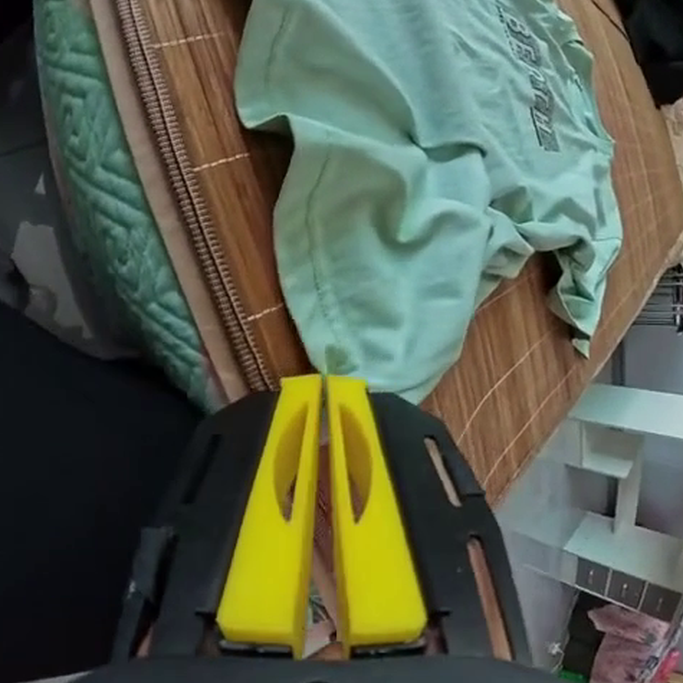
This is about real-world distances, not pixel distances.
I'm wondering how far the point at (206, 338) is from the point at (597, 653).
Approximately 150.7 inches
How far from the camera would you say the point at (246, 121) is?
Approximately 7.0 inches
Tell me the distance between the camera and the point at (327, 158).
Approximately 7.4 inches
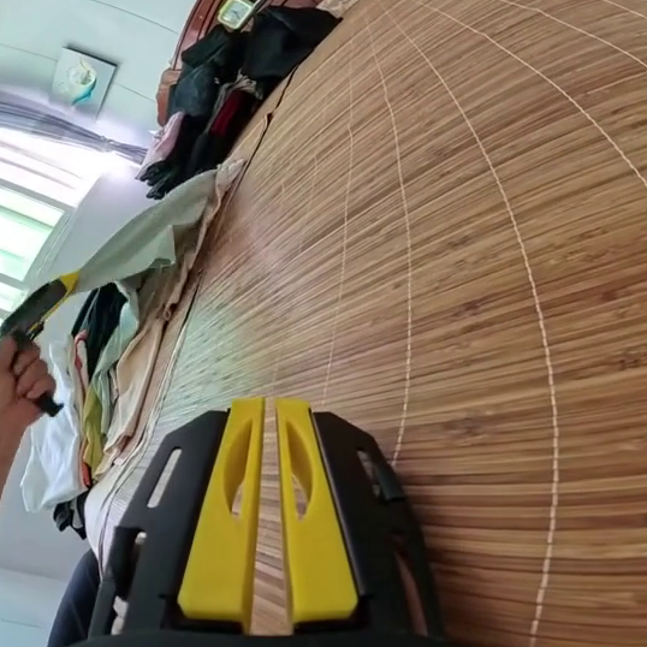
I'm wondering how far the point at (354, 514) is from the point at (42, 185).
Approximately 124.7 inches
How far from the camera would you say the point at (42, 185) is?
Approximately 80.3 inches
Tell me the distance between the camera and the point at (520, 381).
Approximately 4.5 inches
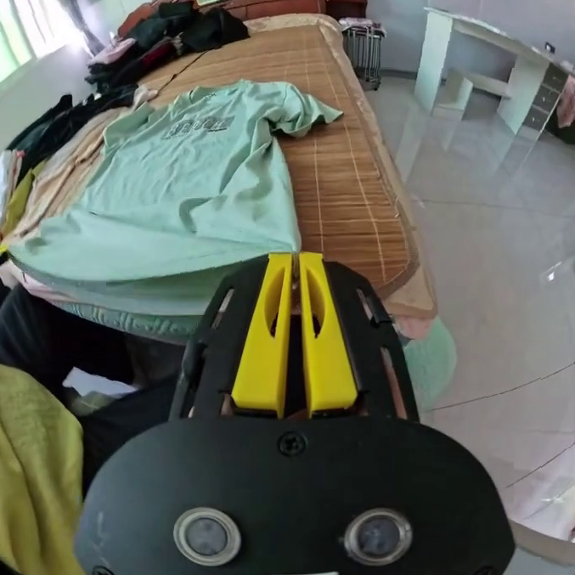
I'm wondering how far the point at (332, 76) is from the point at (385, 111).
Approximately 49.6 inches
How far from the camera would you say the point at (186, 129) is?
Approximately 20.5 inches
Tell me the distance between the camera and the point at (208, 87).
Approximately 25.8 inches
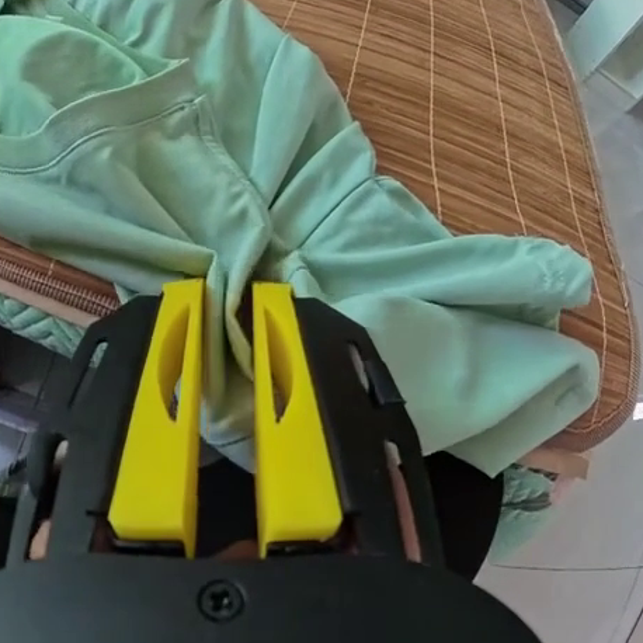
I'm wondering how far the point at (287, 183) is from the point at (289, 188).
Approximately 0.4 inches
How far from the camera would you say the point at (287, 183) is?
Approximately 8.1 inches
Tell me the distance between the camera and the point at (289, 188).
Approximately 7.8 inches
